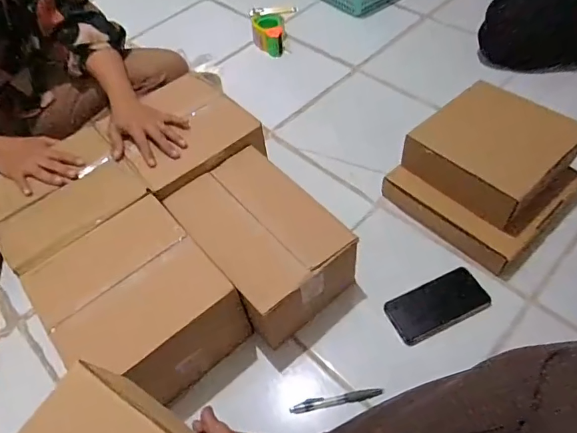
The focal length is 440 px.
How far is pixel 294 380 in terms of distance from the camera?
68.1 centimetres

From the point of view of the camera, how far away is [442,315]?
0.72m

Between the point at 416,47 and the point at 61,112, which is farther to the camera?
the point at 416,47

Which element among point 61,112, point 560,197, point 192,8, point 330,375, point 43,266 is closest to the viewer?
point 43,266

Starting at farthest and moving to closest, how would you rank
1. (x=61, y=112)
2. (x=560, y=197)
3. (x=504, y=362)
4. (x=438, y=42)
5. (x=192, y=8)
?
(x=192, y=8) > (x=438, y=42) > (x=61, y=112) > (x=560, y=197) > (x=504, y=362)

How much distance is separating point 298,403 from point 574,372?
14.31 inches

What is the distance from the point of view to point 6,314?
0.80 m

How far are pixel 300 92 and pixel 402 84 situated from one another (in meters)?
0.33

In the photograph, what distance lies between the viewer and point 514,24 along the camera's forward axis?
3.561 ft

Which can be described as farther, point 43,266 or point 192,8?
point 192,8

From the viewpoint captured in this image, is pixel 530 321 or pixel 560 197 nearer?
pixel 530 321

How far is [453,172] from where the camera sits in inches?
29.29

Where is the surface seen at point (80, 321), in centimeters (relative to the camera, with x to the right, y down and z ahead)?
(-28.5, 14.4, 60.7)

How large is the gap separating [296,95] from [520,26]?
58.5 cm

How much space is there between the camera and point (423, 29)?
1.22 meters

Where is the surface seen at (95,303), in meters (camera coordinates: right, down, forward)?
(-0.270, 0.122, 0.618)

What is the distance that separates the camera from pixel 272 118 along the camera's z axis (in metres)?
1.22

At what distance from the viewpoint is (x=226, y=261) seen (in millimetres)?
668

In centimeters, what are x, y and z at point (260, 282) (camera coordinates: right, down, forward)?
(-4.1, 9.6, 63.9)

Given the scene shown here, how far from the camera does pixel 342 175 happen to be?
0.95 meters

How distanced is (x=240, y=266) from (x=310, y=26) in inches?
37.57

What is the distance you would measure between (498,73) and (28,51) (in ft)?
3.54

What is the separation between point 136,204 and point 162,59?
415mm
